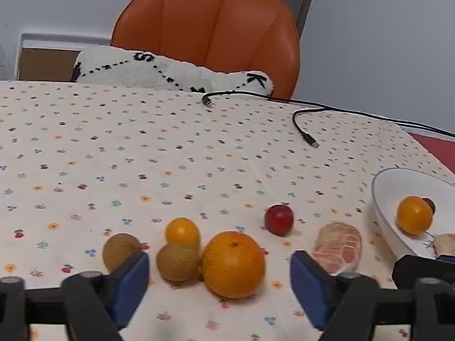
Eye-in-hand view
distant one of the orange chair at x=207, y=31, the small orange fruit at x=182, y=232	the orange chair
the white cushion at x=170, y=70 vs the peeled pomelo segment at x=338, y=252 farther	the white cushion
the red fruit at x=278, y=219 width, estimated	2.5 cm
